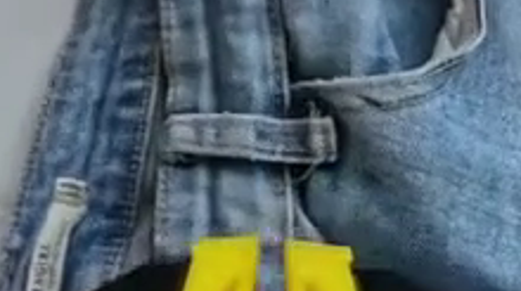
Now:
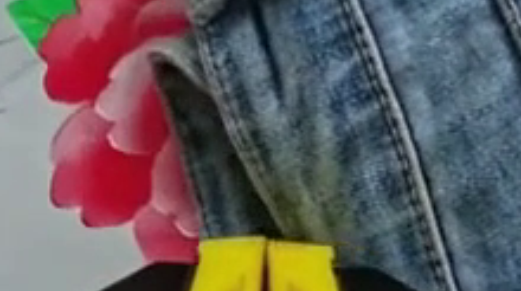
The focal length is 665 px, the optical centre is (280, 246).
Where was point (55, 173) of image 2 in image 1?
out of view
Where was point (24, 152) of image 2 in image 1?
out of view
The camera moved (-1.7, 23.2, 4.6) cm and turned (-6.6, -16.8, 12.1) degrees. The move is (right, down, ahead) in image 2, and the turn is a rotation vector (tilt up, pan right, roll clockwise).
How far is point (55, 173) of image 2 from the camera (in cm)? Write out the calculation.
Match in image 1: out of view, so can't triangulate
Depth ≈ 24.9 cm
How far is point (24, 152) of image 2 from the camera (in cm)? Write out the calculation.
Match in image 1: out of view, so can't triangulate
Depth ≈ 25.4 cm
